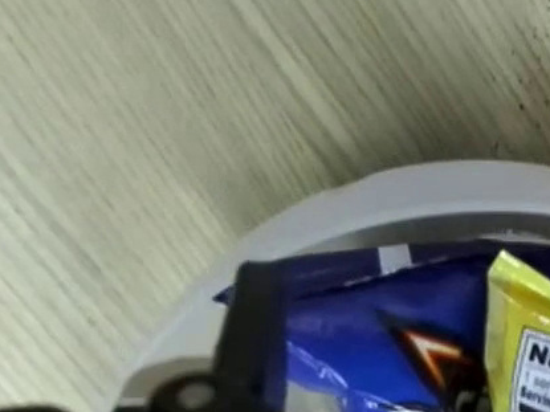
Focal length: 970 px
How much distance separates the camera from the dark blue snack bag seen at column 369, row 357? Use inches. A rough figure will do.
Around 9 in
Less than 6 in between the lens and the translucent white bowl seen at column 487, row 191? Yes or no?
No
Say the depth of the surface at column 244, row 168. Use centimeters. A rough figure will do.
Around 29 cm
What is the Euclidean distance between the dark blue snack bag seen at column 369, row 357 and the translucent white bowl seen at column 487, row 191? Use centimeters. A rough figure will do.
Around 5 cm
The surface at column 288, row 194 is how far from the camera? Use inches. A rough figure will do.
Around 11 in
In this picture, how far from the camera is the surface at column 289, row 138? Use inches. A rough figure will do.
Around 11 in
